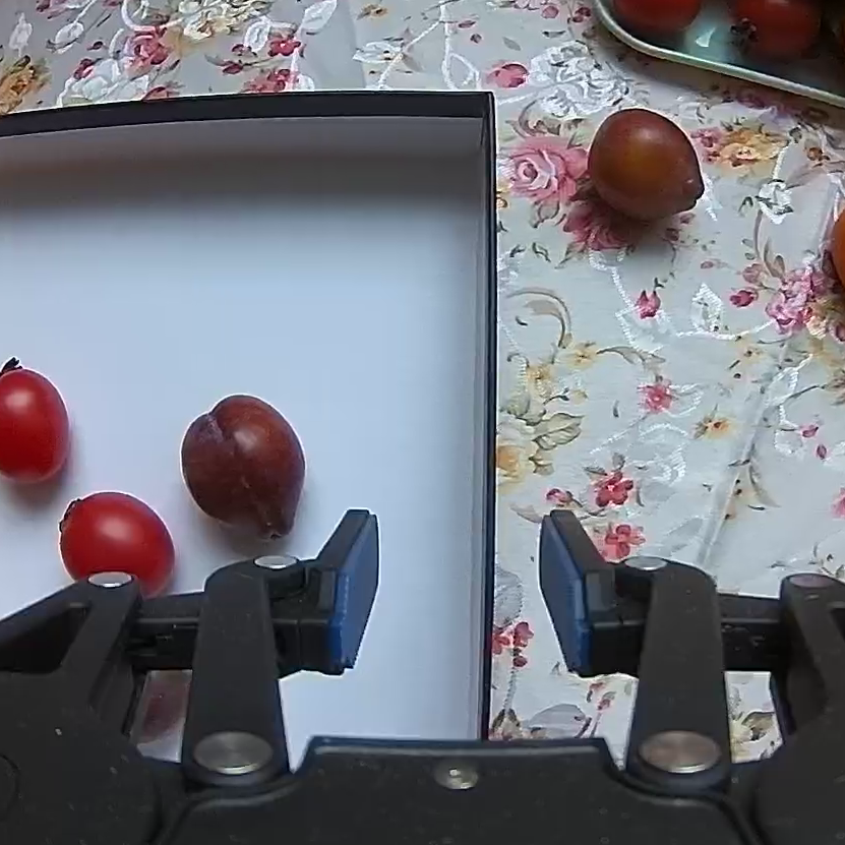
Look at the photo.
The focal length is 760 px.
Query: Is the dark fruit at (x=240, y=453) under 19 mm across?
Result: No
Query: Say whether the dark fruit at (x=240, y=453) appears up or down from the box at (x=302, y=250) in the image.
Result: Down
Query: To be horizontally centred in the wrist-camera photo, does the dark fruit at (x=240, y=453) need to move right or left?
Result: Right
